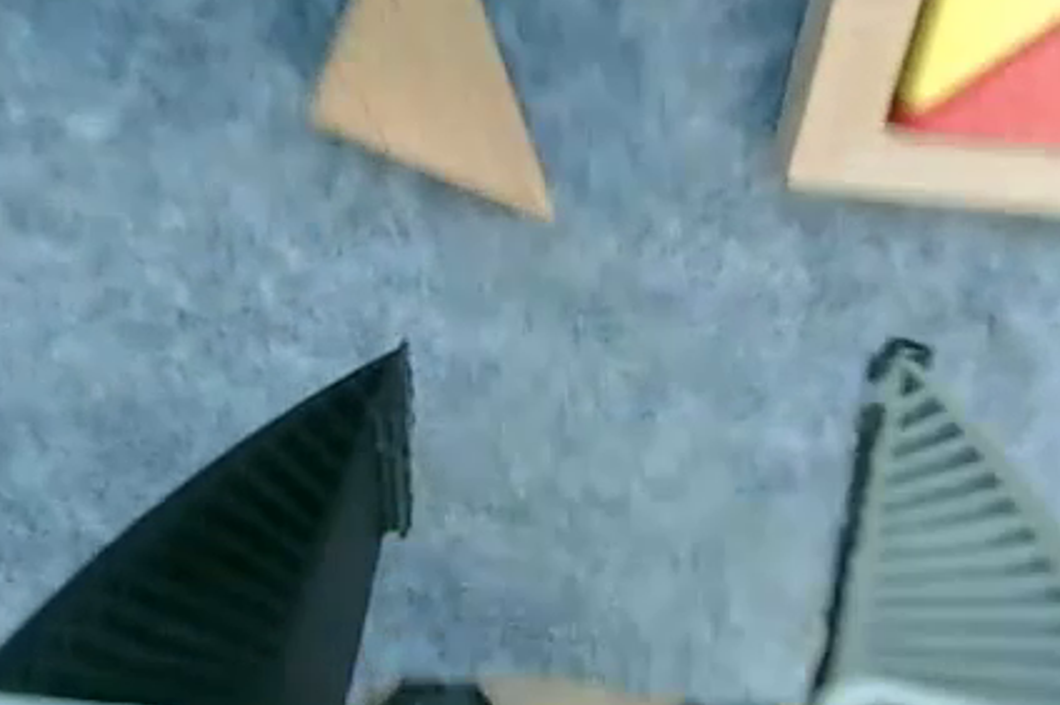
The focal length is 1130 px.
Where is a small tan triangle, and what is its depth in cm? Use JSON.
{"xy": [413, 86], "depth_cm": 14.1}
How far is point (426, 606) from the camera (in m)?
0.19
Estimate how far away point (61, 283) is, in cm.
16.1
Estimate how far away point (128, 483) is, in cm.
18.0
